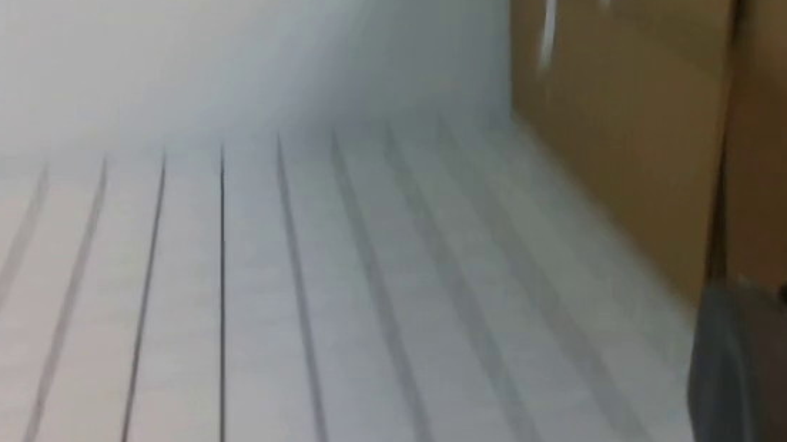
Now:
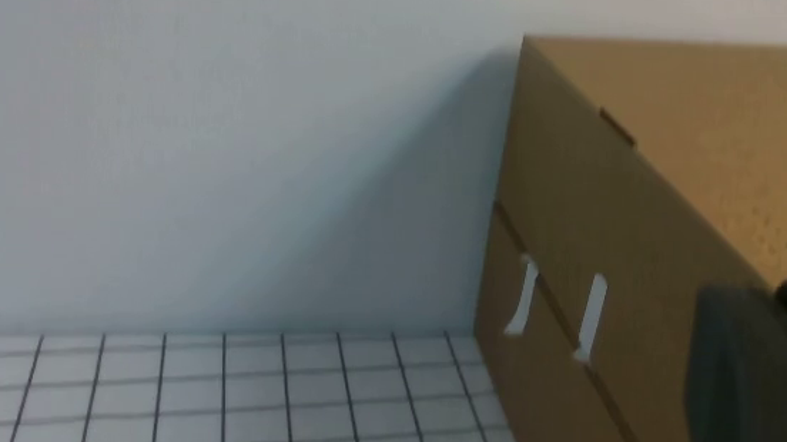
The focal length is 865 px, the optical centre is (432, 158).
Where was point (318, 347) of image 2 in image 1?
[371, 140]
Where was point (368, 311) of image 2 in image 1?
[411, 98]
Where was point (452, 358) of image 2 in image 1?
[498, 128]
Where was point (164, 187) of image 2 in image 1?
out of view
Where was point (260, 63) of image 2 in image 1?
out of view
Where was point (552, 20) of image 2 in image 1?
out of view
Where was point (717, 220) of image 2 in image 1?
out of view
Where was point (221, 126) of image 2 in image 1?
out of view
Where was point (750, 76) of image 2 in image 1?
out of view
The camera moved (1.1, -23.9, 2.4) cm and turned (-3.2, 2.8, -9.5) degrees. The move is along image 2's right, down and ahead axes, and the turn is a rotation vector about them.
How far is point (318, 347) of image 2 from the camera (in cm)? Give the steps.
Same point in image 1: (371, 140)
Lens distortion: small
With the camera's turn undone = (371, 140) rotated by (3.2, -2.8, 9.5) degrees = (336, 78)
Parallax in y = 78 - 347 = -269 px
Pixels from centre = 78 - 158 = -80 px
Depth = (focal length * move down - pixels from centre * move ahead) / parallax = (865 * (-23.9) - (-80) * 2.4) / (-269) = (-20673.5 - (-192)) / (-269) = -20481.5 / (-269) = 76.1 cm
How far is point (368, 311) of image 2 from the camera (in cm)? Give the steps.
Same point in image 1: (411, 98)
Lens distortion: small
With the camera's turn undone = (411, 98) rotated by (3.2, -2.8, 9.5) degrees = (383, 43)
Parallax in y = 43 - 311 = -268 px
Pixels from centre = 43 - 158 = -115 px
Depth = (focal length * move down - pixels from centre * move ahead) / parallax = (865 * (-23.9) - (-115) * 2.4) / (-268) = (-20673.5 - (-276)) / (-268) = -20397.5 / (-268) = 76.1 cm
